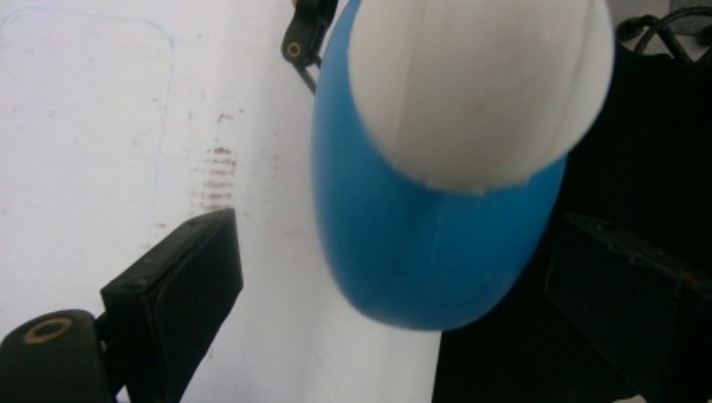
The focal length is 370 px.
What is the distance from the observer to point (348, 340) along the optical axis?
1.174ft

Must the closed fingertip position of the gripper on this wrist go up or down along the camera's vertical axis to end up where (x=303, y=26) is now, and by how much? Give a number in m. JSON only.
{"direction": "up", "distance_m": 0.072}

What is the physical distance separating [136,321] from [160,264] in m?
0.012

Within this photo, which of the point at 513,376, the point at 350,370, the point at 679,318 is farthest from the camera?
the point at 513,376

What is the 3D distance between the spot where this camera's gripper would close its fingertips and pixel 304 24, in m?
0.081

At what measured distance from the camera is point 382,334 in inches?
14.07

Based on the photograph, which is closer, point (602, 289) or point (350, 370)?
point (602, 289)

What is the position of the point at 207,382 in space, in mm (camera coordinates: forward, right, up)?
(359, -148, -178)

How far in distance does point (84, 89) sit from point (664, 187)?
22.79 inches

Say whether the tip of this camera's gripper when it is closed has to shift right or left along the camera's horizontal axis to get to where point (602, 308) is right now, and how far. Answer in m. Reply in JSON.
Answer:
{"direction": "right", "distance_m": 0.043}

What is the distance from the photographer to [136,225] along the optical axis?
0.359 metres

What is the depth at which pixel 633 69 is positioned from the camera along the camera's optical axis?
1.381 feet

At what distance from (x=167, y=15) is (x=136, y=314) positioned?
390 millimetres

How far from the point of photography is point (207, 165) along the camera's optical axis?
35.9 centimetres

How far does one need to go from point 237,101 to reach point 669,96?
452mm

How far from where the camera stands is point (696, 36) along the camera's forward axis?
93.4cm

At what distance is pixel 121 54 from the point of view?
358 millimetres

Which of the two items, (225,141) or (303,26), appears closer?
(303,26)

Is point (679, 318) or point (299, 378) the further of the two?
point (299, 378)

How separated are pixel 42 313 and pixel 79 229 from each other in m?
0.092

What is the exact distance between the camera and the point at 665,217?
1.145ft

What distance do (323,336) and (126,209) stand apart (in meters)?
0.232

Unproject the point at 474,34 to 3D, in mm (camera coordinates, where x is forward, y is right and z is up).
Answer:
(63, 20, 29)

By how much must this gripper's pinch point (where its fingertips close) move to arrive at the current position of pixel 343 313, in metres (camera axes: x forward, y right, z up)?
(0.244, -0.022, -0.102)

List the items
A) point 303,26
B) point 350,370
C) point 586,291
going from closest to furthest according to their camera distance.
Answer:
point 586,291 → point 303,26 → point 350,370

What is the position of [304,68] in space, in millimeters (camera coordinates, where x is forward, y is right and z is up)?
(142, -20, 52)

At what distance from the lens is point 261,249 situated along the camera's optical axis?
358mm
